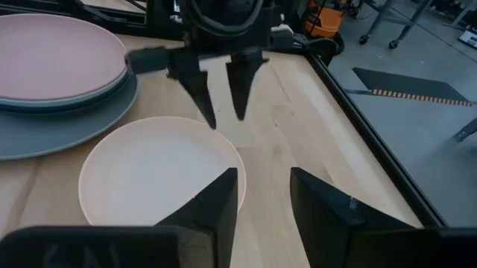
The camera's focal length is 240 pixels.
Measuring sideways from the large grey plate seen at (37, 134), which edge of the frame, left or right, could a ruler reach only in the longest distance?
right
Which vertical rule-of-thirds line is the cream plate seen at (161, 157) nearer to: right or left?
left
